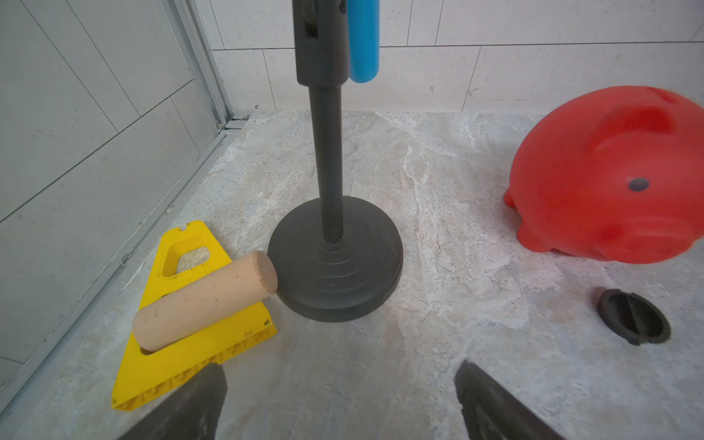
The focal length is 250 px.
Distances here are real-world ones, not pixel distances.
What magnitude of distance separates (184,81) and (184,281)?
292 mm

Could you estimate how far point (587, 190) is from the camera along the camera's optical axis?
14.8 centimetres

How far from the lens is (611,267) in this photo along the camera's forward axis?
185 millimetres

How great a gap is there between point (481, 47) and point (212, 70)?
38.4 cm

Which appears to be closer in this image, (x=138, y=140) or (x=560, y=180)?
(x=560, y=180)

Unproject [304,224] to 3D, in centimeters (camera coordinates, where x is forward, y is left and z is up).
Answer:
(20.5, 3.1, 0.5)

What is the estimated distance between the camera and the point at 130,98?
0.900 ft

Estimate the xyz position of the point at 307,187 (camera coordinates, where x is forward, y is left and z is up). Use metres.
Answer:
(0.263, 0.036, 0.044)

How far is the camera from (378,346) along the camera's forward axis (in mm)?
160

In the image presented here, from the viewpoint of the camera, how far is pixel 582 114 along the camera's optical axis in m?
0.16

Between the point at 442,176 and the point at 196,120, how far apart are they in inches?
13.70

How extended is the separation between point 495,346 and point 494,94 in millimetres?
337

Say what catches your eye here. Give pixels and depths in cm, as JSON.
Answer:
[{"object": "black stand", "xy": [343, 282], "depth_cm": 17.4}, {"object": "wooden handle", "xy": [205, 301], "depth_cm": 14.9}, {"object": "yellow triangular toy", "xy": [190, 351], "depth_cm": 15.1}]

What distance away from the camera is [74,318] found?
209 mm

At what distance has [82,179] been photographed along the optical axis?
23.5 centimetres

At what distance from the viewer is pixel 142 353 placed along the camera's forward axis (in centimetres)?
15.3

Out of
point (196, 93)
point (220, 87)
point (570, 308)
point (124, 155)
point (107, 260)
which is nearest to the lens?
point (570, 308)

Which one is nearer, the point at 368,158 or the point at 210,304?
the point at 210,304
